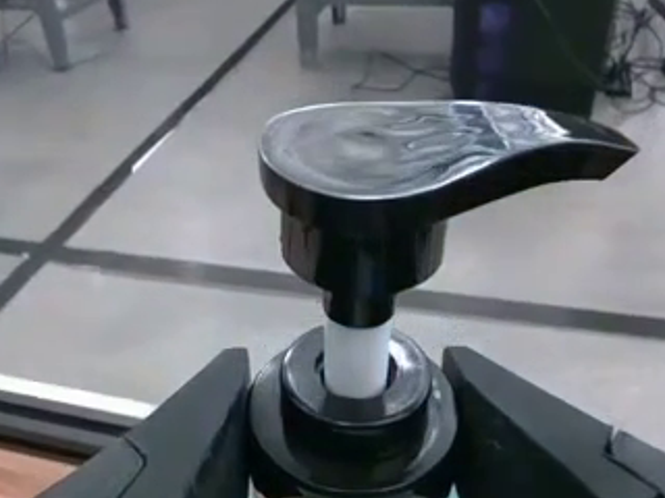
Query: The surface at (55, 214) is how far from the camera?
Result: Approximately 204.8cm.
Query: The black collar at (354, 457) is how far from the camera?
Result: Approximately 8.7cm.
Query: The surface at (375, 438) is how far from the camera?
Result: Approximately 8.6cm.
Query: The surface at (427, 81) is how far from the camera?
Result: Approximately 269.8cm.
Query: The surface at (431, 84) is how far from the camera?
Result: Approximately 267.7cm.
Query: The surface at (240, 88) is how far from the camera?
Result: Approximately 274.7cm.
